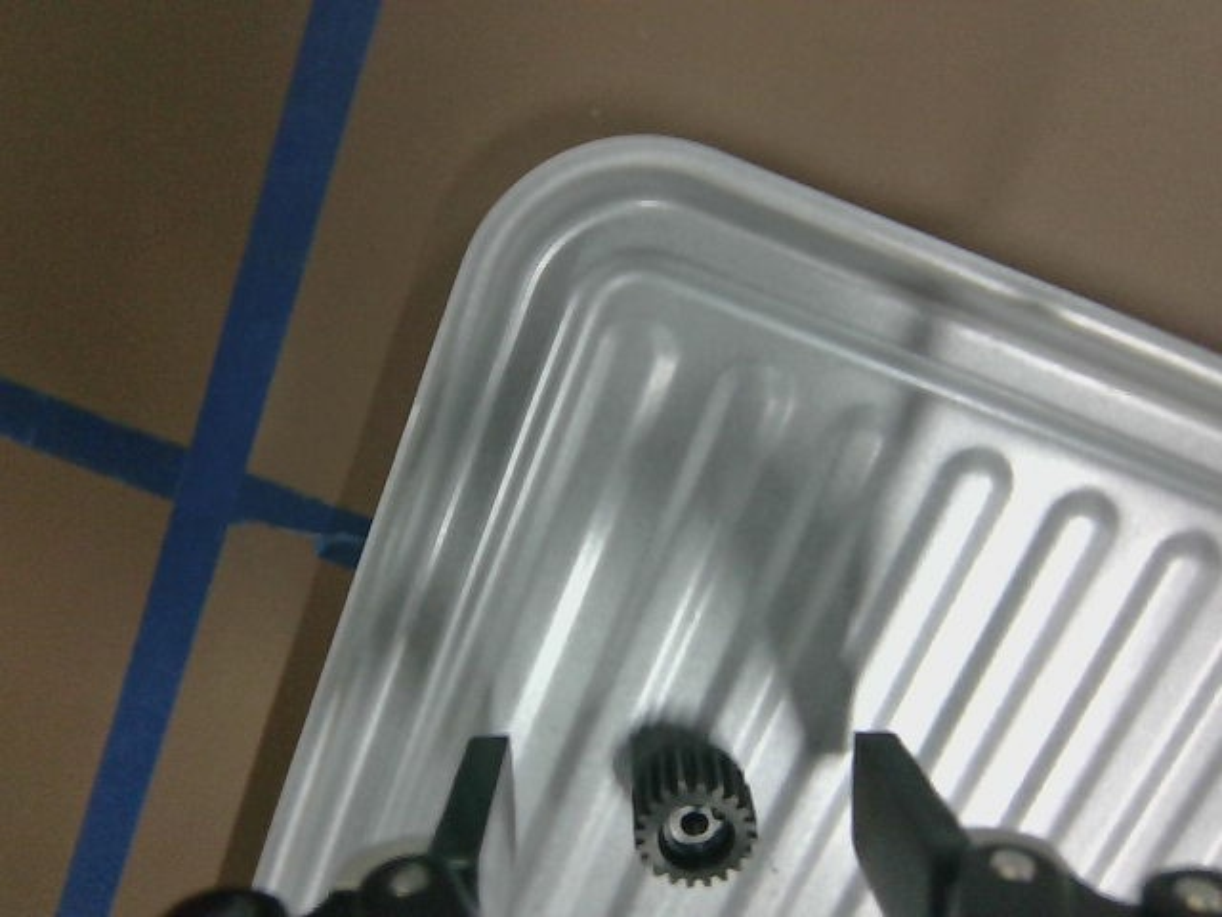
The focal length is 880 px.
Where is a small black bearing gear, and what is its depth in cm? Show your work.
Location: (694, 812)
Opposite edges: (635, 817), (753, 810)
Apparent size = √((753 − 635)² + (817 − 810)²) = 118 px
Physical size ≈ 2.0 cm
Depth = focal length × physical size / apparent size = 880 × 2.0 / 118 = 14.9 cm
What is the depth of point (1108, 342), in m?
0.137
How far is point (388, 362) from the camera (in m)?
0.145
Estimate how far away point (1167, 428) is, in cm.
14.4
